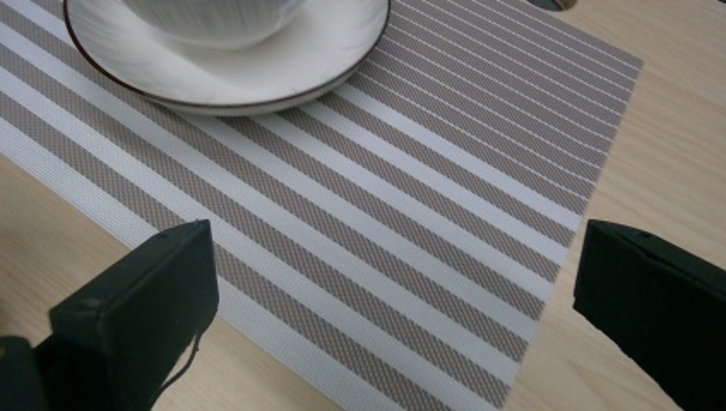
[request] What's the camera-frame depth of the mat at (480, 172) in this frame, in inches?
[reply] Approx. 8.5 in
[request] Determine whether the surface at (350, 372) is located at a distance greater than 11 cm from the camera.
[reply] Yep
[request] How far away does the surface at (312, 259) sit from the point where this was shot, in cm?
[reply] Approx. 18.5 cm
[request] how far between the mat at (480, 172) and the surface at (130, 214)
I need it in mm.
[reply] Approx. 188 mm
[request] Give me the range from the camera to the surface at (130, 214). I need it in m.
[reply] Approx. 0.186 m
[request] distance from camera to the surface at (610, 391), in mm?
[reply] Approx. 171 mm
